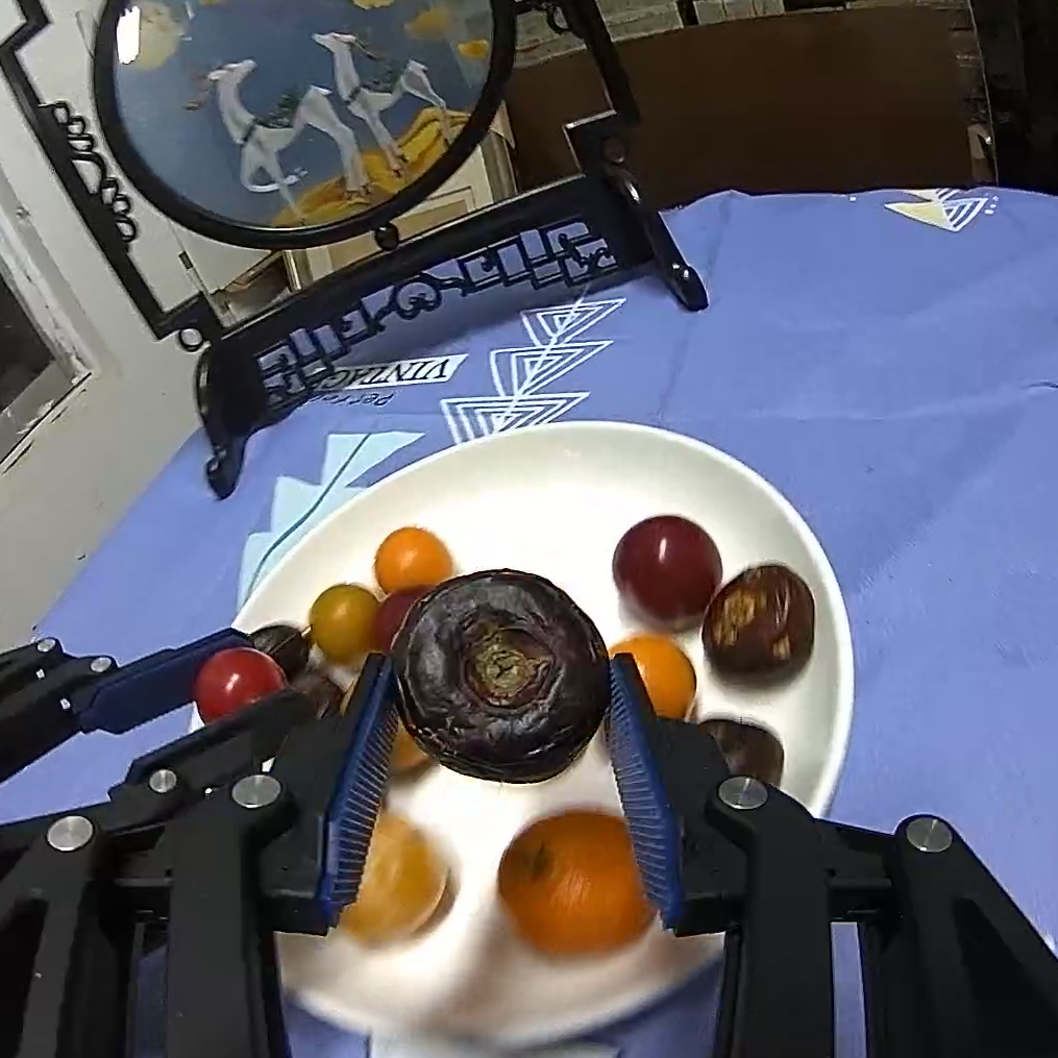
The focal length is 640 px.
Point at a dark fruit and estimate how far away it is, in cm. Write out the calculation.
Location: (500, 662)
Edges: (499, 570), (499, 780)
Size in pixels = 780 - 570 = 210 px
True size ~ 4.0 cm
Distance = focal length * true size / size in pixels = 640 * 4.0 / 210 = 12.2 cm
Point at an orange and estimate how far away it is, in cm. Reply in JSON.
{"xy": [570, 887], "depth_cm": 14.3}
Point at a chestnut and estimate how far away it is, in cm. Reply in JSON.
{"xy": [761, 619], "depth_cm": 18.7}
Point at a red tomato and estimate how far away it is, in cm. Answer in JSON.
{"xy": [235, 675], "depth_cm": 16.3}
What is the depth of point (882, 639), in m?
0.20
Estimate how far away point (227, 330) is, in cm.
46.6
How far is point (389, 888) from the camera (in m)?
0.17
